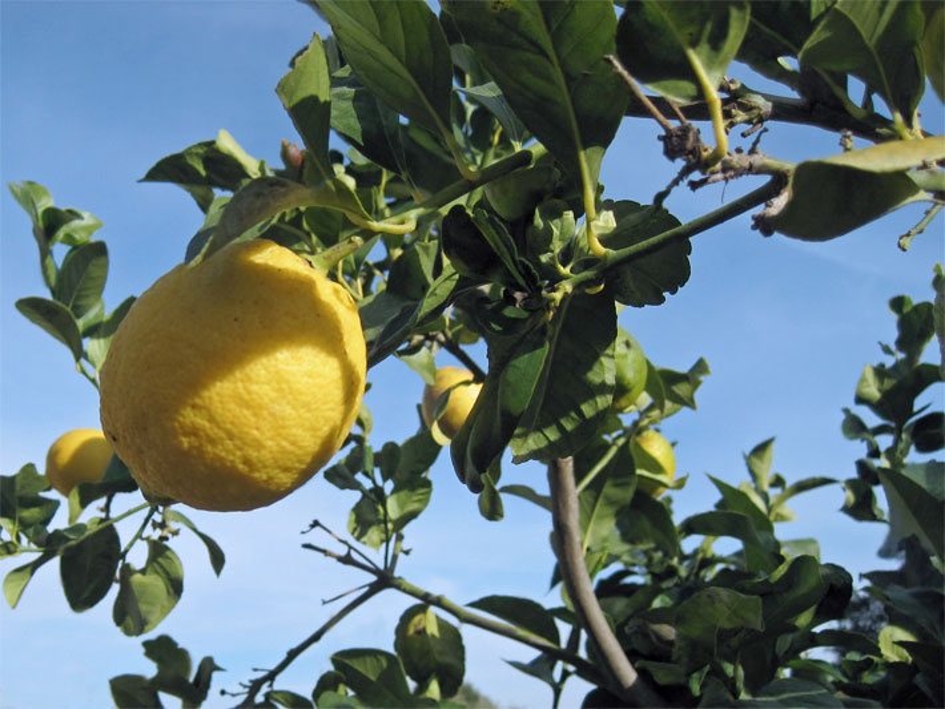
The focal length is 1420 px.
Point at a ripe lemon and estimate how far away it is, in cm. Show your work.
Position in the image: (234, 378)
Edges: (136, 479), (330, 282)
Apparent span = √((330 − 136)² + (479 − 282)²) = 276 px
True span ≈ 7.6 cm
Depth = focal length × true span ÷ apparent span = 1420 × 7.6 ÷ 276 = 39.1 cm
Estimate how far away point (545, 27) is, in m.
0.371
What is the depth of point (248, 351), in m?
0.389
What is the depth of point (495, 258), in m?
0.415
